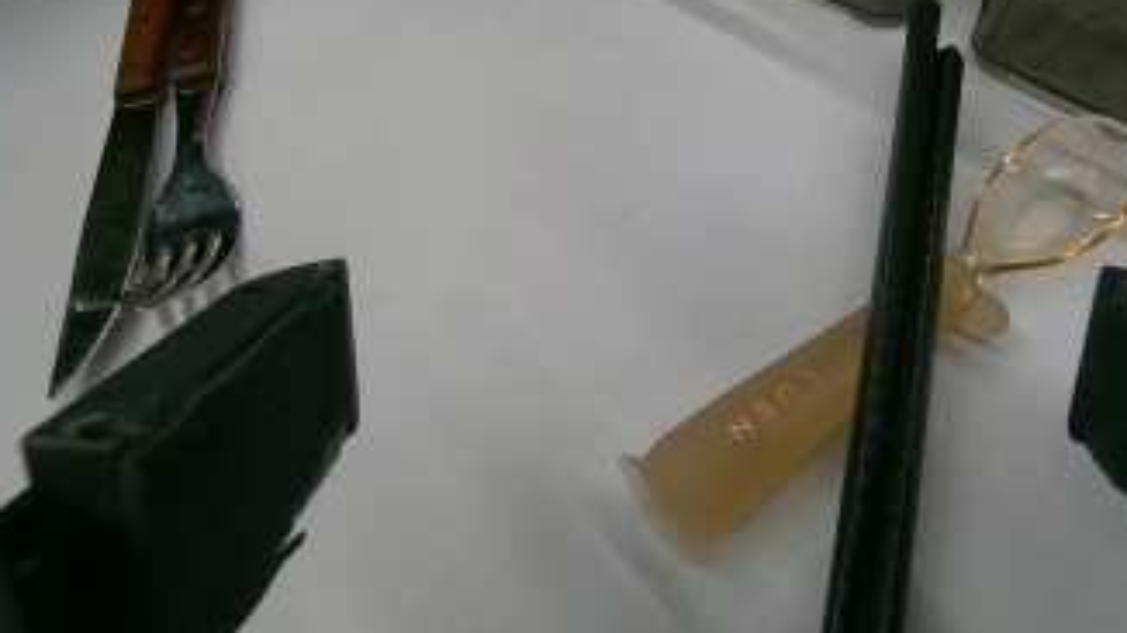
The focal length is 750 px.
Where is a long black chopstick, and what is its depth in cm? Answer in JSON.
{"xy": [865, 565], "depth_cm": 11.5}
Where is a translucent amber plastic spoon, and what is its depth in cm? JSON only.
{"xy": [1066, 185], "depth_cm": 16.7}
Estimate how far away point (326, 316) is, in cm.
7.7
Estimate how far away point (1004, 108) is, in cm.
19.2
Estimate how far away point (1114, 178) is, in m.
0.161
